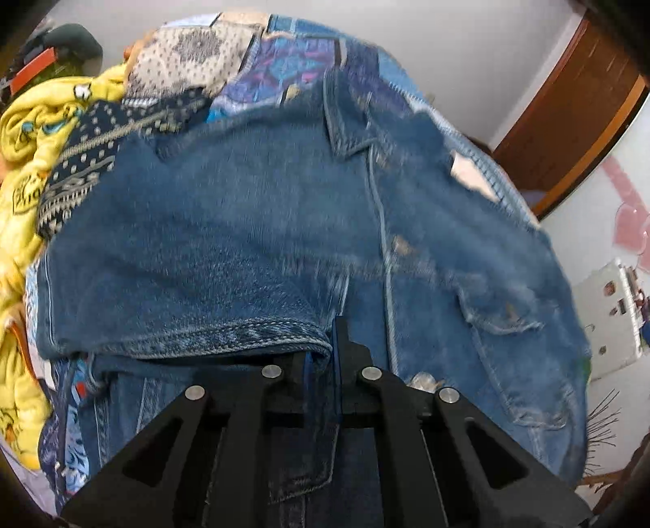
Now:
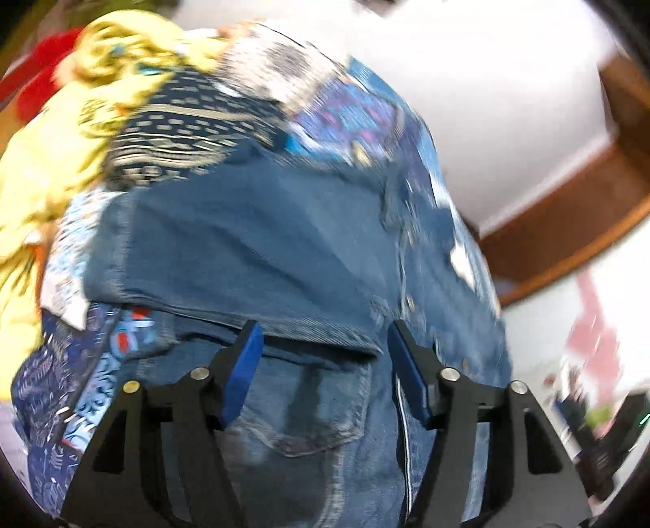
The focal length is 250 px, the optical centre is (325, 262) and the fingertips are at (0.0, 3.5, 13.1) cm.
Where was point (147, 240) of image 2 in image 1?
[62, 287]
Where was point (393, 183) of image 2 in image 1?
[330, 104]
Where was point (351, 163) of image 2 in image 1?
[278, 105]
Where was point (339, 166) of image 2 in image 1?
[256, 113]
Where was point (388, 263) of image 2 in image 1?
[354, 202]
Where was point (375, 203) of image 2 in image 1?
[316, 135]
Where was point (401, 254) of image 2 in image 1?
[372, 183]
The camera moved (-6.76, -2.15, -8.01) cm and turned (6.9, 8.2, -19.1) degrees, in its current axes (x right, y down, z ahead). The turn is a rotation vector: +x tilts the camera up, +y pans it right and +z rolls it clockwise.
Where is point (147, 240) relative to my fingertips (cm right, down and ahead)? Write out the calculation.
In image 1: (62, 287)
Lens distortion: too large to triangulate
Depth by eye ≈ 14.9 cm
Right of the camera ≈ -13.0 cm
Down from the camera ≈ -1.6 cm
Offset = (right, down, depth) - fingertips = (-13.0, -1.6, 14.9) - (0.0, 3.5, 13.1) = (-13.0, -5.1, 1.8) cm
Would the fingertips close on that exact spot? no
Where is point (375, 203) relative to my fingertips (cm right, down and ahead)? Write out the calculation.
In image 1: (316, 135)
Lens distortion: small
Corrected for the turn = (316, 135) rotated by (-6.9, -8.2, 19.1) degrees = (317, 168)
Parallax in x = 317 - 375 = -58 px
Pixels from centre = 317 - 325 = -8 px
Depth = (focal length × move right - pixels from centre × move ahead) / parallax = (250 × (-6.76) - (-8) × (-8.01)) / (-58) = (-1690 - 64.08) / (-58) = -1754.08 / (-58) = 30.2 cm
Right of the camera ≈ 6.2 cm
Down from the camera ≈ -7.4 cm
Offset = (right, down, depth) - fingertips = (6.2, -7.4, 30.2) - (0.0, 3.5, 13.1) = (6.2, -10.9, 17.1) cm
Would the fingertips close on that exact spot? no
